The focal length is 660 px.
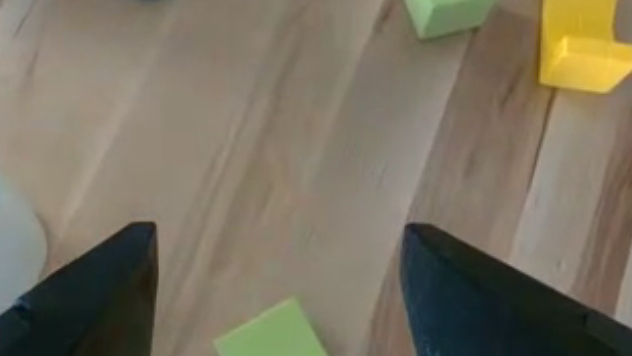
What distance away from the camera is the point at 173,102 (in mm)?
303

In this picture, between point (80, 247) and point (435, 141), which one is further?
point (435, 141)

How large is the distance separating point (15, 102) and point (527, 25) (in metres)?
0.247

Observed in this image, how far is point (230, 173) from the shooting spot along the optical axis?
11.57 inches

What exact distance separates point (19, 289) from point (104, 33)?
130mm

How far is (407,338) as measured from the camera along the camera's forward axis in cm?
27.7

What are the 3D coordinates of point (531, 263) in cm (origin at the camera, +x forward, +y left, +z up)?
(28.9, -8.8, -3.5)

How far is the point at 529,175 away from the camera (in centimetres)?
30.0

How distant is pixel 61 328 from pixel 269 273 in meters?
0.216

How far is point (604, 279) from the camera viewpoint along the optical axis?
0.288 metres

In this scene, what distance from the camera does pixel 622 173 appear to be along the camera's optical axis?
30.3 centimetres

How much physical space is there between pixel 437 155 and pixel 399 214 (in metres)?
0.033

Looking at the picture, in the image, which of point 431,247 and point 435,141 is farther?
point 435,141

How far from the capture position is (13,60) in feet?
1.003

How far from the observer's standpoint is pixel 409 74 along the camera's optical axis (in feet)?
1.026

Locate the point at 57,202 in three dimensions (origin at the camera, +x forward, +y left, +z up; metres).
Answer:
(0.286, 0.117, -0.011)

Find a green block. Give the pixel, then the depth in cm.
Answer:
[271, 352], 25.6 cm

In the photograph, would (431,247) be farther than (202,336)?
No

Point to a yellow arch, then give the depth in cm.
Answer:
(586, 15), 31.2 cm
